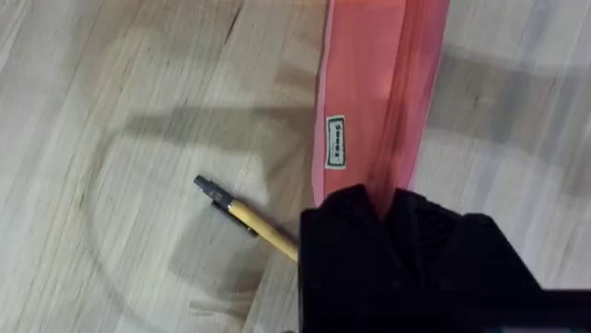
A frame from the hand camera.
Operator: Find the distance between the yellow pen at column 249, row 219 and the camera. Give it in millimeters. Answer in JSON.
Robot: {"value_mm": 256}
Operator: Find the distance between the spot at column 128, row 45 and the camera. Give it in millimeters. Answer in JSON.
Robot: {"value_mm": 250}
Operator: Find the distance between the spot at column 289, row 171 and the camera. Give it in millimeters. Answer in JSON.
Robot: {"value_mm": 267}
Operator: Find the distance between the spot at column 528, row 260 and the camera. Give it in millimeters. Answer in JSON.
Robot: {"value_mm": 296}
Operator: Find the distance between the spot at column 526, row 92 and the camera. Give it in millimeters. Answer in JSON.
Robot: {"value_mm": 293}
